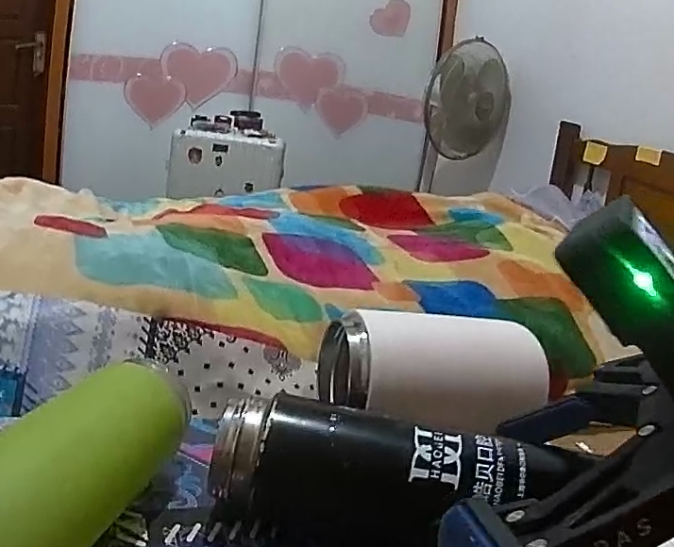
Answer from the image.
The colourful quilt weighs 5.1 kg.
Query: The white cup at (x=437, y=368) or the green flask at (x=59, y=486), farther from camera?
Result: white cup
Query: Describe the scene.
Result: Three open-looking flasks, one green, one black and one white, lie on their sides in front of a bed with a colourful quilt. Behind the bed are a white case with small items on top, an electric fan and sliding doors decorated with pink hearts. Part of a black gripper and a device with a glowing green light show at the right.
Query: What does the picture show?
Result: A bedroom with a brightly coloured quilt on the bed and three flasks lying in the foreground near a black gripper.
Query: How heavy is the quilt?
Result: 5.1 kg
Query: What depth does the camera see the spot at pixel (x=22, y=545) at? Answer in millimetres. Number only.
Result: 155
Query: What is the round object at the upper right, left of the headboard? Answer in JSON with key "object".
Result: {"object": "electric fan"}
